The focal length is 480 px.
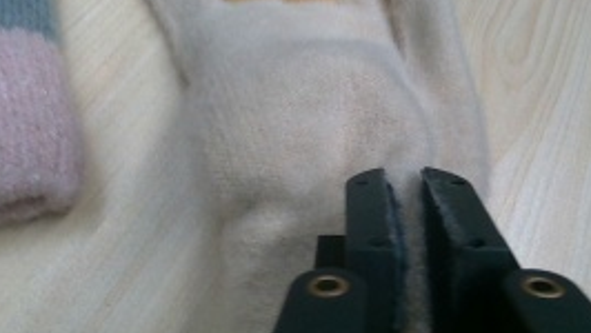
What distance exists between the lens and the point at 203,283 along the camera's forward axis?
12.4 centimetres

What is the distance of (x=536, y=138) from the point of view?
0.169 m

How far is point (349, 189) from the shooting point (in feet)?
0.337

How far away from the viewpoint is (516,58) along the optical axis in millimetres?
186

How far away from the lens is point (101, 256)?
0.436 feet

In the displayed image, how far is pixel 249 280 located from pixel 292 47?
62 millimetres

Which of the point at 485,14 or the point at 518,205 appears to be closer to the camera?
the point at 518,205

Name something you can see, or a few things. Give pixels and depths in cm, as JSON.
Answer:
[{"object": "cream glove", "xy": [303, 81], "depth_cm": 12.5}]

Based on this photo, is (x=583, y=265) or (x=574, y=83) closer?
(x=583, y=265)

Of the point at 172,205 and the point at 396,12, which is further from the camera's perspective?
the point at 396,12

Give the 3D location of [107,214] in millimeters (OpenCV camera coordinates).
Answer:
(-50, 13, 138)

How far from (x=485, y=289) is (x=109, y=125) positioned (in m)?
0.118

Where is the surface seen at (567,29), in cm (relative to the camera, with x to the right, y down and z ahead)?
(11.9, -6.0, 19.8)

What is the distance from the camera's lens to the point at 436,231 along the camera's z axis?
0.090 metres

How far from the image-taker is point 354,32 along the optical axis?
15.2cm

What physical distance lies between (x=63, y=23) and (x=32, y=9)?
14 millimetres

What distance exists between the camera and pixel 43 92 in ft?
0.440

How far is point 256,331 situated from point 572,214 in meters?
0.117
